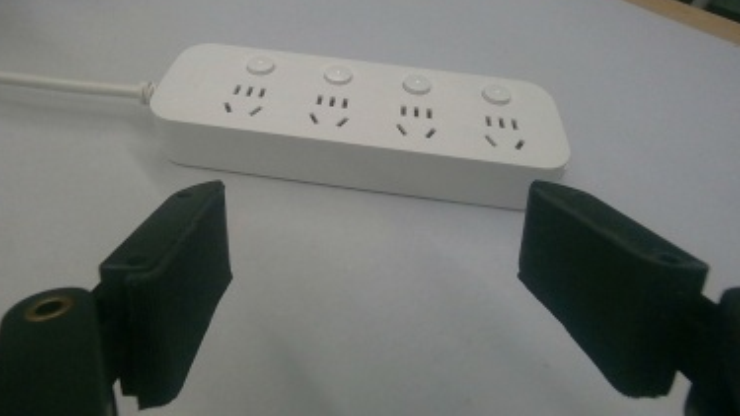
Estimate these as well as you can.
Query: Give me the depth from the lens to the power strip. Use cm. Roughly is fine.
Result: 20 cm.
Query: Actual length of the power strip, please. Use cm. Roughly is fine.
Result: 20 cm.
